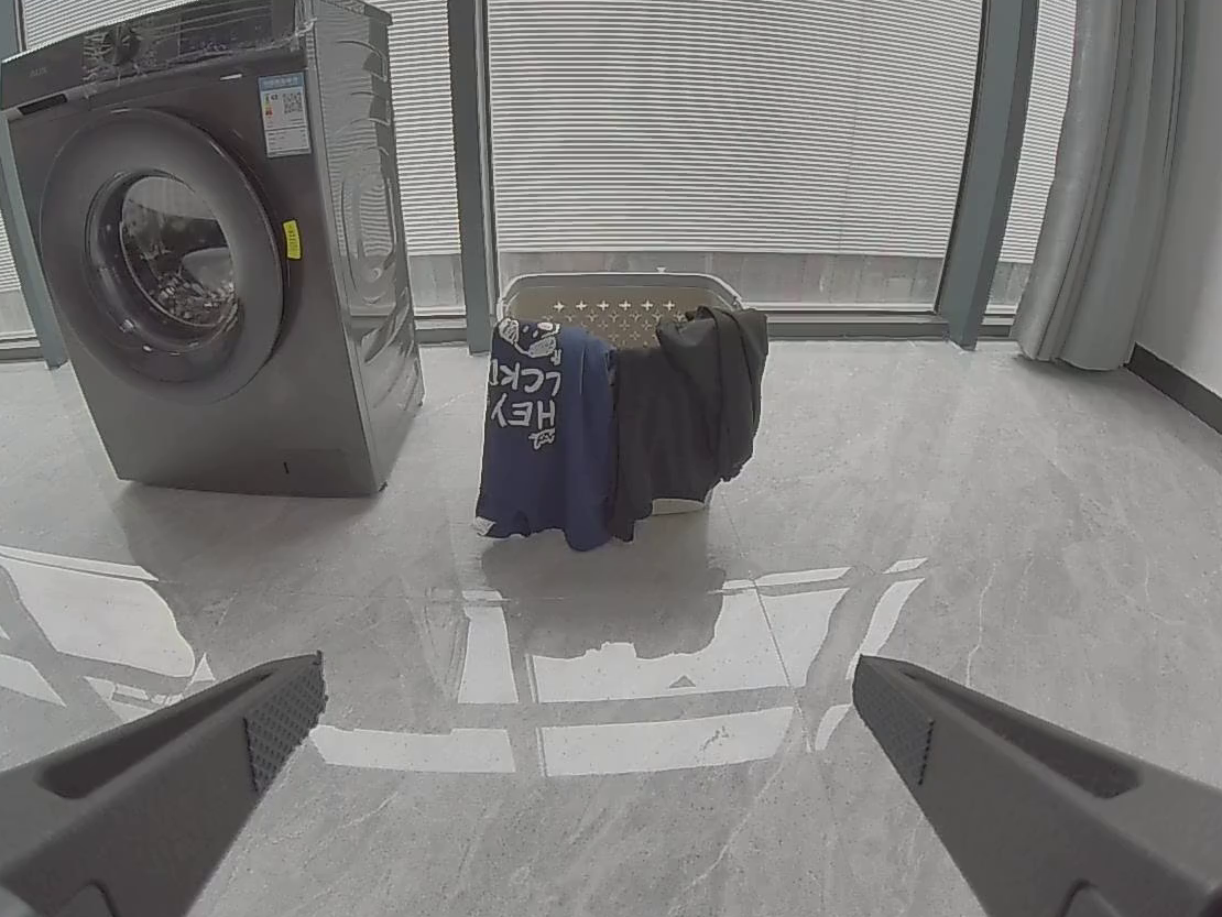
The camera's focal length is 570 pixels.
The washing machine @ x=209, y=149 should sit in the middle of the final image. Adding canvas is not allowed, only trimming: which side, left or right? Right.
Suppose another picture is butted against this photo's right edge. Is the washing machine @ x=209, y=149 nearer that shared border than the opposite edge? No.
